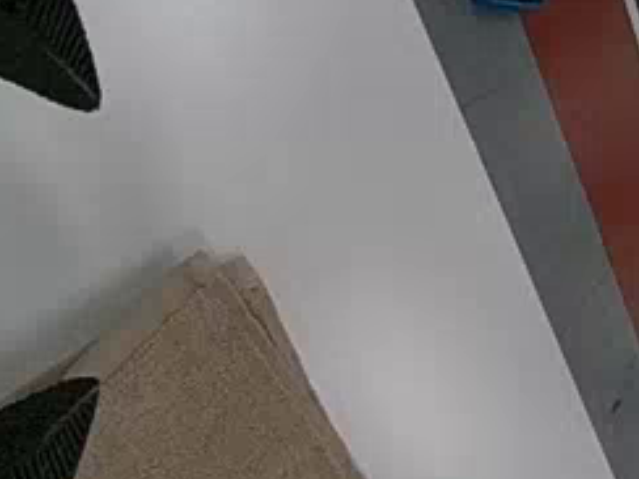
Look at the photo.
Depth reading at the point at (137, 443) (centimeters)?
26 cm

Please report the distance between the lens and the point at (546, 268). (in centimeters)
186 cm

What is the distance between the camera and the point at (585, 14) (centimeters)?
220 cm

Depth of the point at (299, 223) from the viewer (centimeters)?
32 cm

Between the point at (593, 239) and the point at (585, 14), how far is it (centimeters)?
89 cm

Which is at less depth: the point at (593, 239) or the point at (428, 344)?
the point at (428, 344)

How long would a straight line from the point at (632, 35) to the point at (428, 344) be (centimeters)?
263 cm

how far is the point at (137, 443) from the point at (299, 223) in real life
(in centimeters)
14 cm

